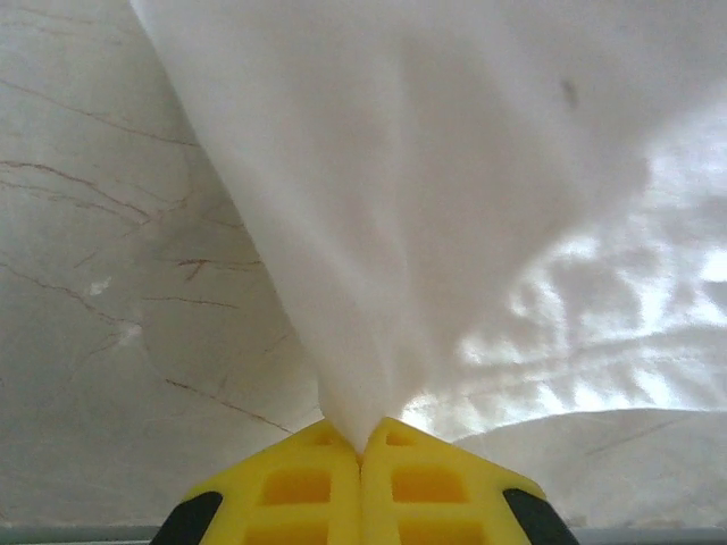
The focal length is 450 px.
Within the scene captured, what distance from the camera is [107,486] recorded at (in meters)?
0.10

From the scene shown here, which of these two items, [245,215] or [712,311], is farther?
[712,311]

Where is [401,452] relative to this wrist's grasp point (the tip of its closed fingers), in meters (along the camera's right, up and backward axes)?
(0.007, 0.005, 0.018)

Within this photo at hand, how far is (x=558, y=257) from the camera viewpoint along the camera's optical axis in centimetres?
11.0

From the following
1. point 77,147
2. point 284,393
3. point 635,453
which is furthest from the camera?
point 635,453

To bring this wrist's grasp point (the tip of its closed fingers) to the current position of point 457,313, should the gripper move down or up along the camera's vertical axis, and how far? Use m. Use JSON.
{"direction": "up", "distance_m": 0.025}

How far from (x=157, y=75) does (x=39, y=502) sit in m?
0.10

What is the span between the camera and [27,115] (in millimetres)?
78

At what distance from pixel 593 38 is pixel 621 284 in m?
0.06

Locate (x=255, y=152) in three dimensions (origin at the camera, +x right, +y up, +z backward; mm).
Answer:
(-20, 24, -88)

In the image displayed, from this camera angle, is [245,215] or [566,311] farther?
[566,311]

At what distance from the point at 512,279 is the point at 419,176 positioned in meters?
0.04

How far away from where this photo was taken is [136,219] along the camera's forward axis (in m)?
0.09

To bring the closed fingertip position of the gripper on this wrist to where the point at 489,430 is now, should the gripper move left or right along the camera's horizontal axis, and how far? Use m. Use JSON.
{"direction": "right", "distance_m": 0.036}

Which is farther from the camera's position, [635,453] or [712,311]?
[635,453]

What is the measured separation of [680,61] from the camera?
10.1 centimetres

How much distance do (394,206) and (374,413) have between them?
0.146ft

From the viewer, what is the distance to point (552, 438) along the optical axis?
131 mm

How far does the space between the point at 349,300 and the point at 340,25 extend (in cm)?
5.6

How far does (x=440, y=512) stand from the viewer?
0.06 metres

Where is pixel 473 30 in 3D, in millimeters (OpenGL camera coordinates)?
(23, 49, -90)

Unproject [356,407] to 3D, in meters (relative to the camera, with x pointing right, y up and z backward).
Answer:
(0.000, -0.028, -0.094)

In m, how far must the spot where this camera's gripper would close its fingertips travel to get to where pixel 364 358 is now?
0.02

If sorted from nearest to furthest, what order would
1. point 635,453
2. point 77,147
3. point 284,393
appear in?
point 77,147, point 284,393, point 635,453

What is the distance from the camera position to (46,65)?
0.251 ft

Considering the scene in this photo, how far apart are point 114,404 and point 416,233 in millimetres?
78

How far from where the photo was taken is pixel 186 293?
0.309ft
